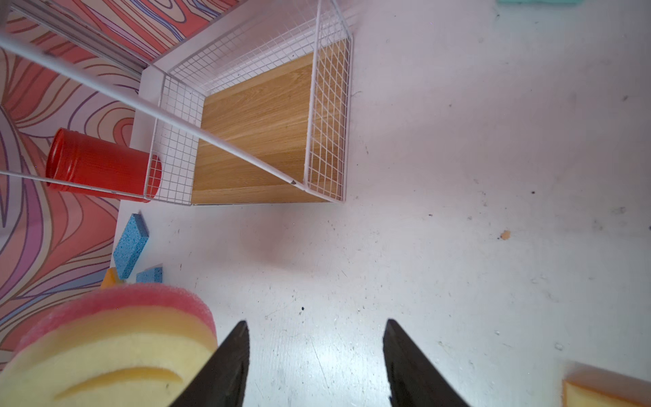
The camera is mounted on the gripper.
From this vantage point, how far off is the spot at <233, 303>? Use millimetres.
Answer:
336 millimetres
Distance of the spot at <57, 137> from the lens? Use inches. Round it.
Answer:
17 inches
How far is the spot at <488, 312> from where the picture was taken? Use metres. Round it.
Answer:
0.18 metres
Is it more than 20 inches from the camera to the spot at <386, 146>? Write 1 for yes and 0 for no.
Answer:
0
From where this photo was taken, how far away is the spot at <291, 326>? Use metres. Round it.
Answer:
0.28 metres
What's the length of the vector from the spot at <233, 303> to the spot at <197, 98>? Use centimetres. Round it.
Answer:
38 centimetres
